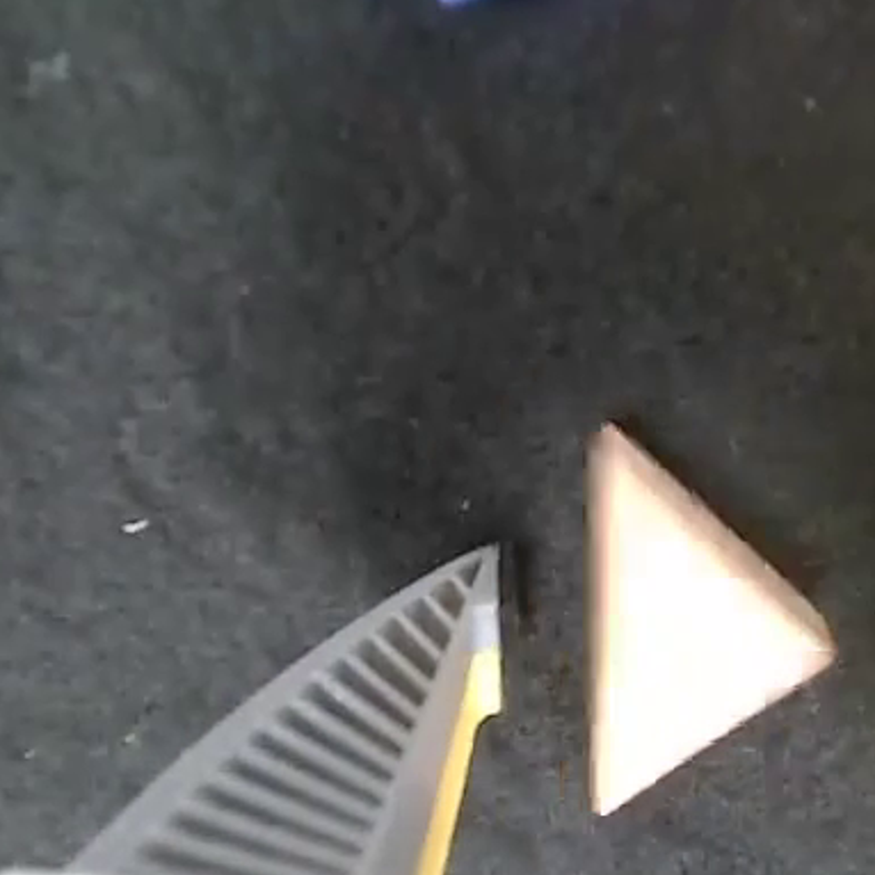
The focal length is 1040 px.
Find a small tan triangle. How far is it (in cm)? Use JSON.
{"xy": [686, 649], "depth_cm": 11.0}
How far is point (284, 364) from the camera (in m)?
0.10
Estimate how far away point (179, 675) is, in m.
0.12
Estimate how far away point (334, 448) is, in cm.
10.5
